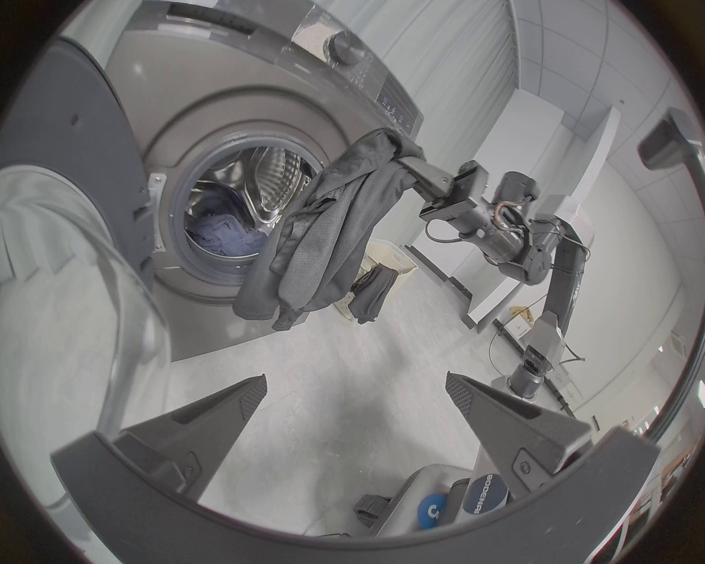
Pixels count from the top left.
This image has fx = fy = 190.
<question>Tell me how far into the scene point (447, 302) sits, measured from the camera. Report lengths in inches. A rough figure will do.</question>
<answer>~77 in.</answer>
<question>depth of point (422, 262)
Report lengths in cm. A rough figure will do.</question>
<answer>~260 cm.</answer>
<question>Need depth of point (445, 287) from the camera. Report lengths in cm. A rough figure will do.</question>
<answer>~235 cm.</answer>
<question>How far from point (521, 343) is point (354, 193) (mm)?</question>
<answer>~3028 mm.</answer>
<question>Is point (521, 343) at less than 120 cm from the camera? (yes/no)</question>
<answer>No.</answer>
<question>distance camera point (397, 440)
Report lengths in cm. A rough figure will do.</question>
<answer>~58 cm.</answer>
